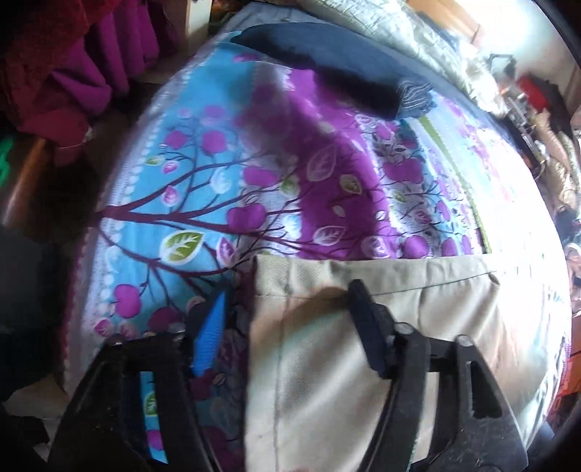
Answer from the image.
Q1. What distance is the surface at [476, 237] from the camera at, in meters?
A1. That's 0.173 meters.

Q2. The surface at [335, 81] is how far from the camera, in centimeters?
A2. Somewhere near 19.9 centimeters.

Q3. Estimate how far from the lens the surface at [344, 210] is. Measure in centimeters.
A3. Roughly 14.2 centimeters.

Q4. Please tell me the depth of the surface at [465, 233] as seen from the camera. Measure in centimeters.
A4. About 16.8 centimeters.

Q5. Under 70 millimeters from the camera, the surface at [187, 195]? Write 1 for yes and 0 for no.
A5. 0

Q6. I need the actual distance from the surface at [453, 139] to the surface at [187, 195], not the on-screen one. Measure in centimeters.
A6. approx 38.7 centimeters

